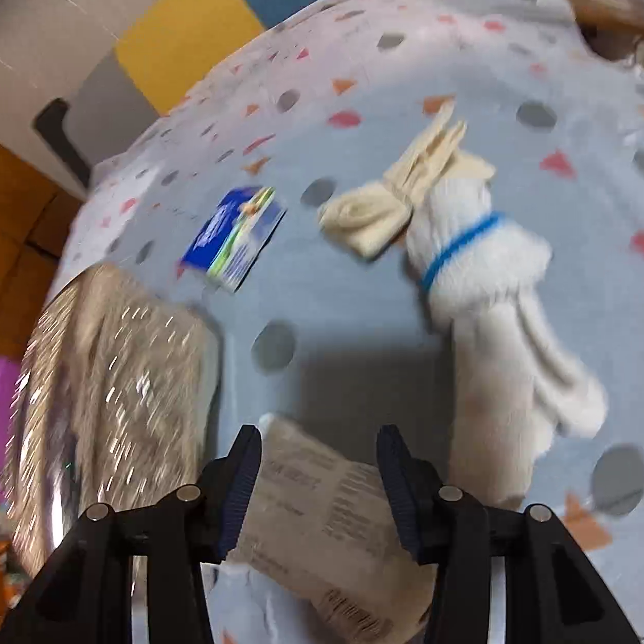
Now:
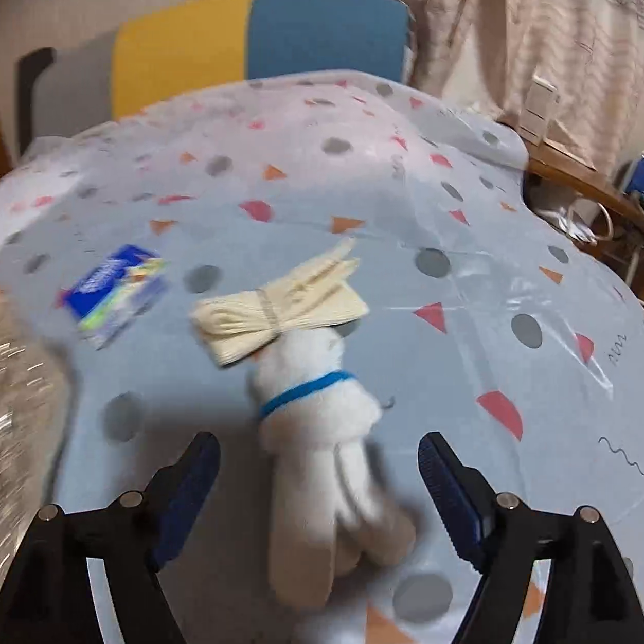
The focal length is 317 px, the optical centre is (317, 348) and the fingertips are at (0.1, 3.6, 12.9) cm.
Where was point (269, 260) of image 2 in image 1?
[375, 156]
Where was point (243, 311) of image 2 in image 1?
[372, 195]
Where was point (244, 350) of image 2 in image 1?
[385, 237]
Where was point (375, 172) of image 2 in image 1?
[439, 50]
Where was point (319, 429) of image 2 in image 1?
[493, 276]
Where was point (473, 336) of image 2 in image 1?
[604, 178]
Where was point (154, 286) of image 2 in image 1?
[272, 214]
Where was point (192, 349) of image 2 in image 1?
[330, 255]
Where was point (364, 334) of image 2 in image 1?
[498, 193]
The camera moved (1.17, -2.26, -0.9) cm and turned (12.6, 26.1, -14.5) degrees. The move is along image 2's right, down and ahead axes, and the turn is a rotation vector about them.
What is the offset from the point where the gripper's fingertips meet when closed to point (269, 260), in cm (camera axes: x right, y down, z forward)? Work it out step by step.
Match in image 1: (375, 156)
Lens distortion: too large to triangulate
Depth ≈ 23.8 cm
Right of the camera ≈ -3.7 cm
Down from the camera ≈ -6.9 cm
Offset = (right, down, depth) - fingertips = (-3.7, -6.9, 23.8) - (0.1, 3.6, 12.9) = (-3.8, -10.5, 10.9) cm
If I closed now, would that point be between the fingertips? no
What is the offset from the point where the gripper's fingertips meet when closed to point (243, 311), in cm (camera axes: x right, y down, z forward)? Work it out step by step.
Match in image 1: (372, 195)
Lens distortion: too large to triangulate
Depth ≈ 17.6 cm
Right of the camera ≈ -4.3 cm
Down from the camera ≈ -2.1 cm
Offset = (right, down, depth) - fingertips = (-4.3, -2.1, 17.6) - (0.1, 3.6, 12.9) = (-4.4, -5.7, 4.7) cm
If I closed now, would that point be between the fingertips? no
